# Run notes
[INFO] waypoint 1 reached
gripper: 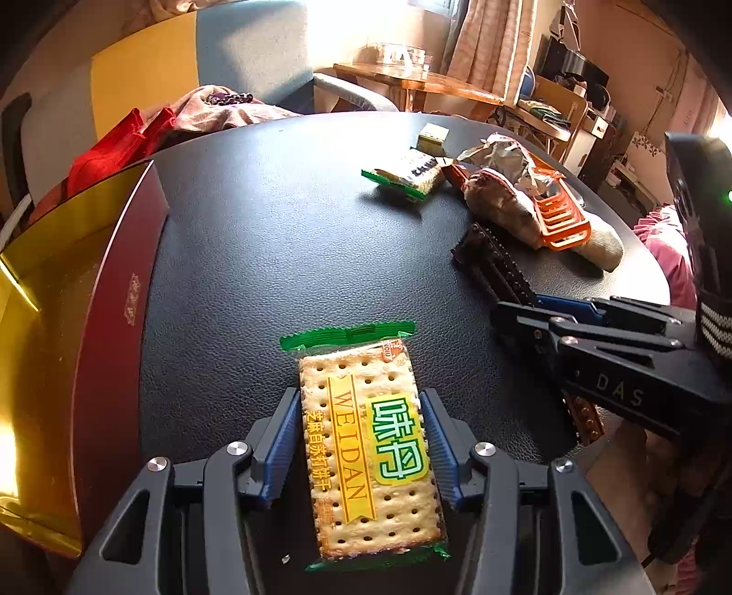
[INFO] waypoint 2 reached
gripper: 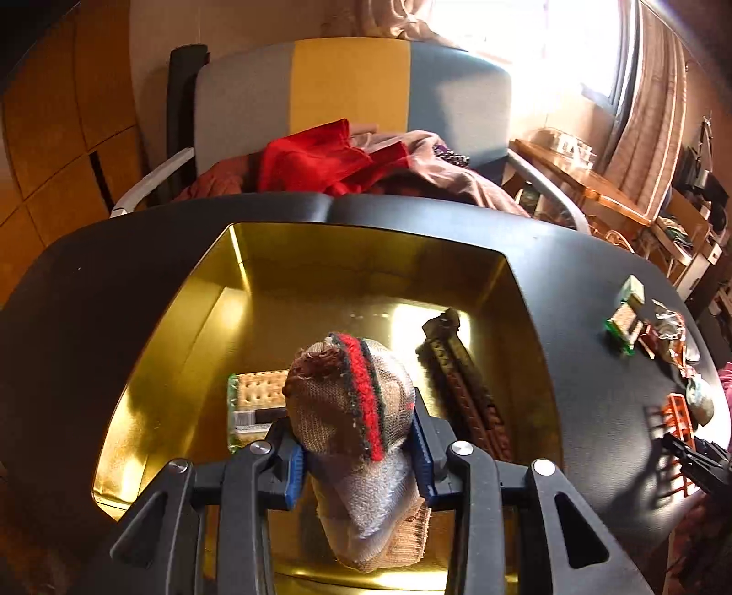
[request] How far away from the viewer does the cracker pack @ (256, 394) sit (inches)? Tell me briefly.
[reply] About 6.6 inches from the camera.
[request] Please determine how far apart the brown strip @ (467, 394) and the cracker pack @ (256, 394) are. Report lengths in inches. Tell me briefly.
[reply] Just about 5.5 inches.
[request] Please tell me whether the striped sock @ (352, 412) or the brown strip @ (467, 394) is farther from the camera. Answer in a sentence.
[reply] The brown strip lies farther out.
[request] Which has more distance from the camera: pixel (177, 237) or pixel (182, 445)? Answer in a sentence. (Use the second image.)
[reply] I think pixel (177, 237).
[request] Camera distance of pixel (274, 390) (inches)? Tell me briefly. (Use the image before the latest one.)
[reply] 5.3 inches.
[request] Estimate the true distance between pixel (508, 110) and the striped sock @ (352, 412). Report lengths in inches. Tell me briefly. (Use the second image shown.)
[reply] Around 42.5 inches.
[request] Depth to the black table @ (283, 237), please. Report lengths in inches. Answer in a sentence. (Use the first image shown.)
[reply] It's roughly 7.7 inches from the lens.
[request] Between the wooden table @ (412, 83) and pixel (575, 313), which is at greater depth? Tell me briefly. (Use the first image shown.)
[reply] Looks like the wooden table @ (412, 83).
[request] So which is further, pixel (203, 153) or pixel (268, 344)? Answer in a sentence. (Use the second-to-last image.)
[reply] The more distant is pixel (203, 153).
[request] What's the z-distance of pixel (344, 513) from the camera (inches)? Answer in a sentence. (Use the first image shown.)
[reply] That's 3.3 inches.
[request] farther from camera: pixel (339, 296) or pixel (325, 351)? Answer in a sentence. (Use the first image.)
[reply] Pixel (339, 296) is farther.
